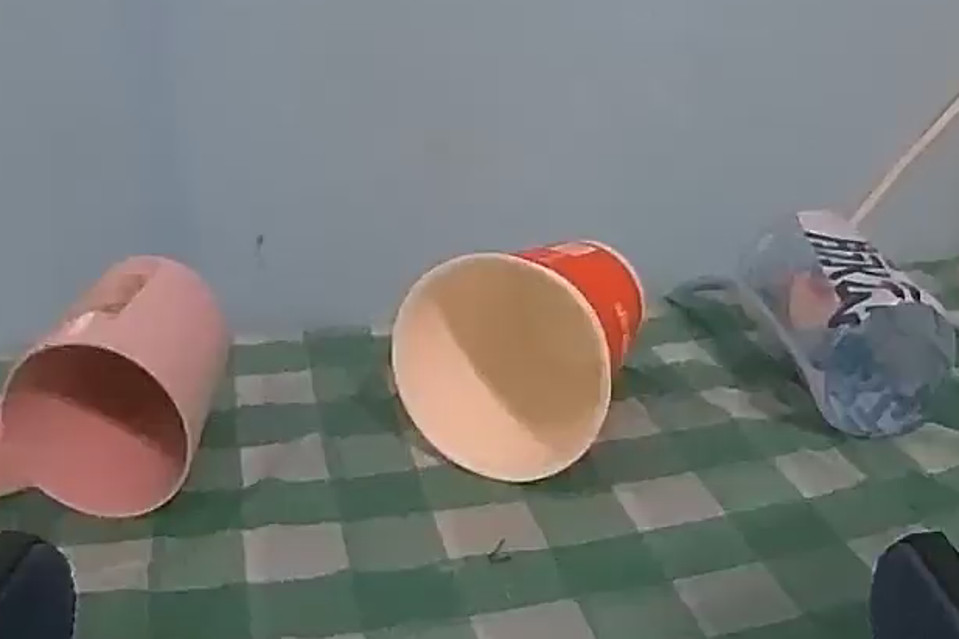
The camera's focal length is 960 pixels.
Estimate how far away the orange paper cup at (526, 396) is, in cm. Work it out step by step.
Actual span ≈ 8.9 cm
Edges: (509, 254), (537, 480)
Span in pixels = √((537 - 509)² + (480 - 254)²) = 228 px
Distance from the camera = focal length · actual span / span in pixels = 960 · 8.9 / 228 = 37.5 cm
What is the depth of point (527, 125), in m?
0.478
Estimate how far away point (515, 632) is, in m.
0.285
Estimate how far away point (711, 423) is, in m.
0.400
